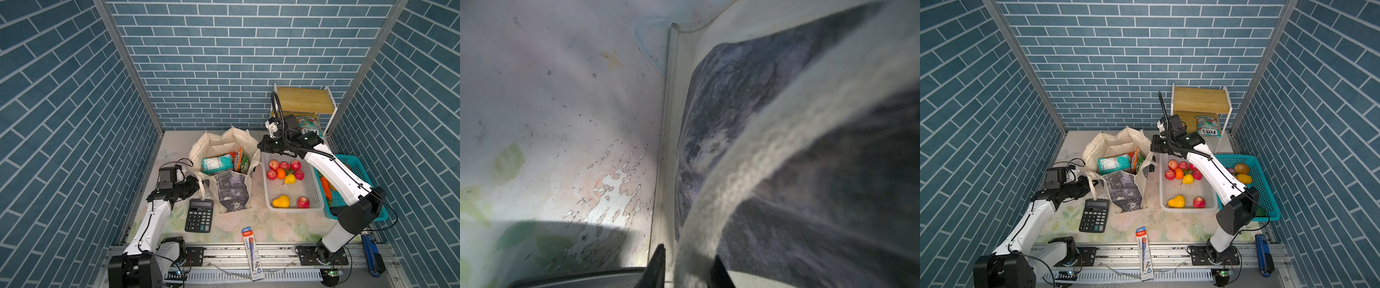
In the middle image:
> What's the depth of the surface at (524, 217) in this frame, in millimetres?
around 138 mm
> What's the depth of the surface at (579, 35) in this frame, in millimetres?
around 162 mm
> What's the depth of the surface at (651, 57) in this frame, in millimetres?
around 221 mm
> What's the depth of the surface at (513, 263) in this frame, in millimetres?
around 132 mm
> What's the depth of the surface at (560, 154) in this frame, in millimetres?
around 155 mm
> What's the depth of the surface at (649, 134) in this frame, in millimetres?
around 223 mm
